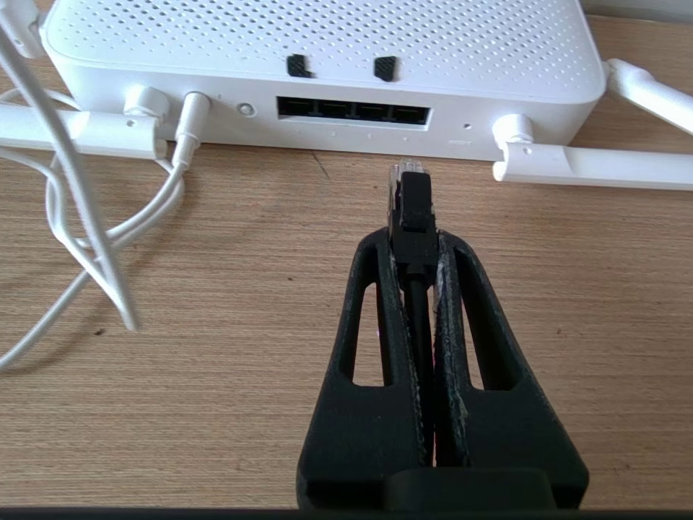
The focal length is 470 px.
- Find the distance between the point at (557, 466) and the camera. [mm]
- 67 mm
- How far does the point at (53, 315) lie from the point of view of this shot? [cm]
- 14.1 cm
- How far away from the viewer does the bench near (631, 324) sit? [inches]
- 5.9 in
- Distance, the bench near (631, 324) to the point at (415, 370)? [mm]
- 98 mm
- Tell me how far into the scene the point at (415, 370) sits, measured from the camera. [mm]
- 95 mm
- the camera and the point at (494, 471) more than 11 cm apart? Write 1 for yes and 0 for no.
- 0
